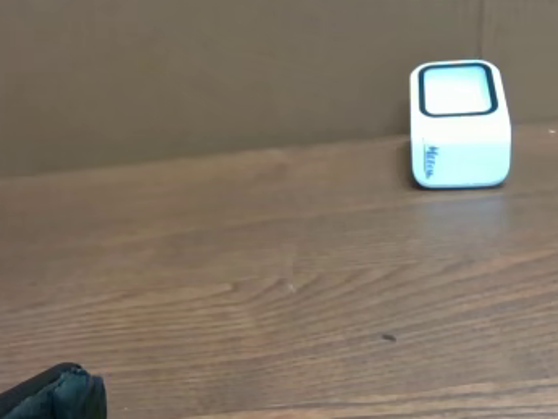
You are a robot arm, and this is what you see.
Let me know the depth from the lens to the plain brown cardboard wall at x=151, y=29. Around 60.2 cm
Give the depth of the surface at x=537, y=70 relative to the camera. Around 56.5 cm
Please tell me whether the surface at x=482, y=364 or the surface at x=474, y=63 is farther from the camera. The surface at x=474, y=63
